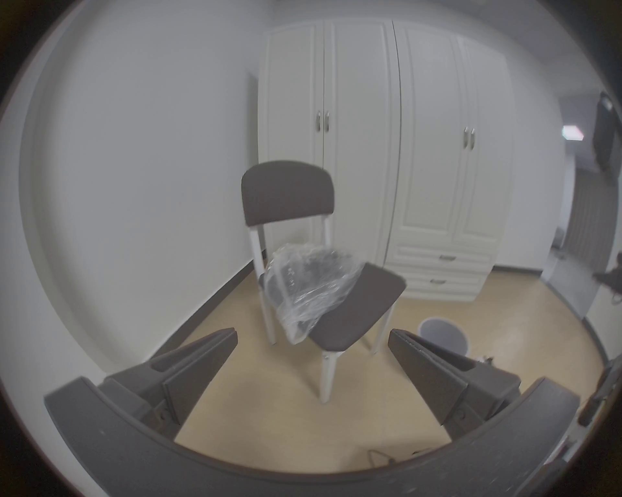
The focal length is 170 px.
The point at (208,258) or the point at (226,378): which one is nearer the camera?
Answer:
the point at (226,378)
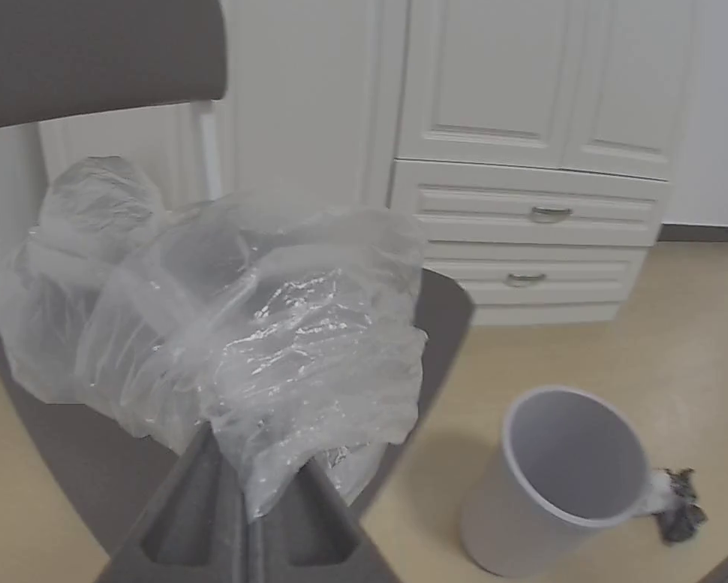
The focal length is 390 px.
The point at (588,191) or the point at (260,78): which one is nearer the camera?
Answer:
the point at (260,78)
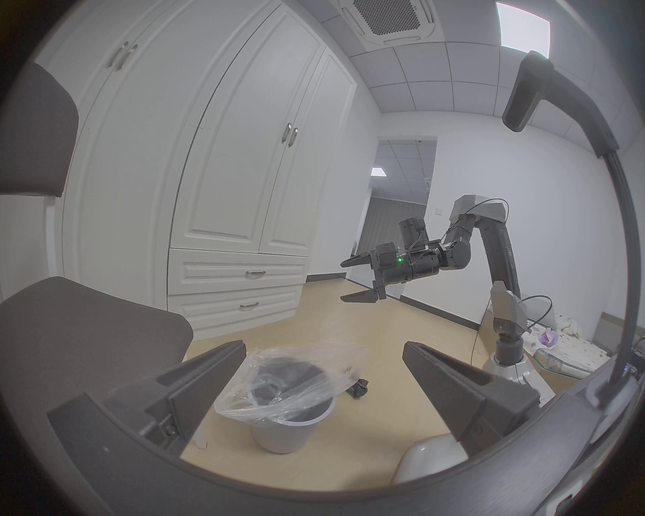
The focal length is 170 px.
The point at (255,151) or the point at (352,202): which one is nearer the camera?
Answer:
the point at (255,151)
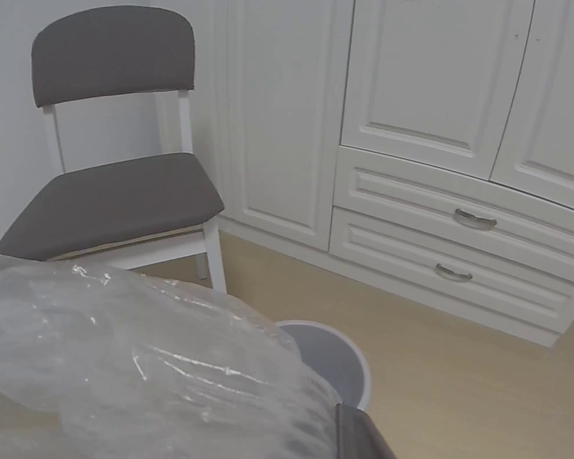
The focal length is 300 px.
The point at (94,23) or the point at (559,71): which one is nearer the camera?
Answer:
the point at (559,71)
